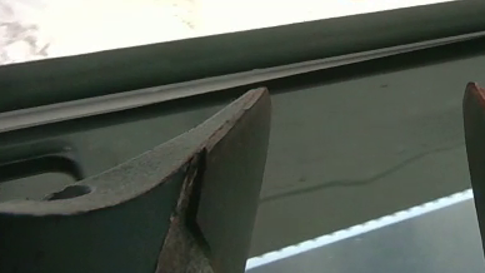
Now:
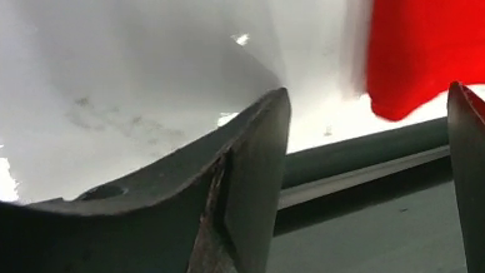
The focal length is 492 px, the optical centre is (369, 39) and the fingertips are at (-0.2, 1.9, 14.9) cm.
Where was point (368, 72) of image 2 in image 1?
out of view
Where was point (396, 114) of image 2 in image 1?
out of view
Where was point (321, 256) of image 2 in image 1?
[312, 117]
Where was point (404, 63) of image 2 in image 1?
out of view
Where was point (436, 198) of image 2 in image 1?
[415, 80]
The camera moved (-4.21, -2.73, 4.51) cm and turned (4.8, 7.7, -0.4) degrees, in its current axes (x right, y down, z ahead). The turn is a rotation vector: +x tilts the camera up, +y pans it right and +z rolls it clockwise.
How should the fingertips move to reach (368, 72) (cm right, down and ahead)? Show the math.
Match in image 1: out of view, so can't triangulate
Depth by eye ≈ 16.2 cm
Right of the camera = (x - centre x) * depth / focal length = (368 - 369) * 16.2 / 492 = 0.0 cm
Down from the camera = (y - centre y) * depth / focal length = (72 - 39) * 16.2 / 492 = 1.1 cm
From the fingertips = (right, down, depth) - fingertips = (0.0, 1.1, 16.2) - (-0.2, 1.9, 14.9) = (0.2, -0.8, 1.3) cm
Is that point where the fingertips would close? maybe
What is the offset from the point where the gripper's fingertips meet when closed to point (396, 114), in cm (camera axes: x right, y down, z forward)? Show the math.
Match in image 1: out of view, so can't triangulate
Depth by eye ≈ 16.6 cm
Right of the camera = (x - centre x) * depth / focal length = (396 - 369) * 16.6 / 492 = 0.9 cm
Down from the camera = (y - centre y) * depth / focal length = (114 - 39) * 16.6 / 492 = 2.5 cm
From the fingertips = (right, down, depth) - fingertips = (0.9, 2.5, 16.6) - (-0.2, 1.9, 14.9) = (1.1, 0.6, 1.7) cm
Is that point where the fingertips would close? maybe
